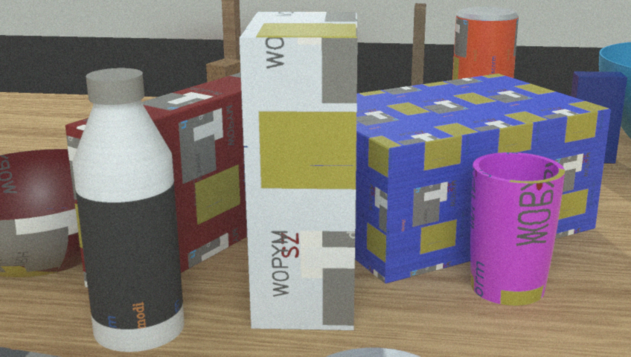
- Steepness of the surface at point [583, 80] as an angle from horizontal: 88 deg
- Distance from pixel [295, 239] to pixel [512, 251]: 13.8 cm
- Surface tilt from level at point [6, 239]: 79 deg
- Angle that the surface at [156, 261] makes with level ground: 90 deg
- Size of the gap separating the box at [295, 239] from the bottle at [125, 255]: 4.2 cm
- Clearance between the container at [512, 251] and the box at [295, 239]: 7.5 cm
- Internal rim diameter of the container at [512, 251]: 4.9 cm
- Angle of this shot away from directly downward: 69 deg
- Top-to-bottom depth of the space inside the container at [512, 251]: 8.1 cm
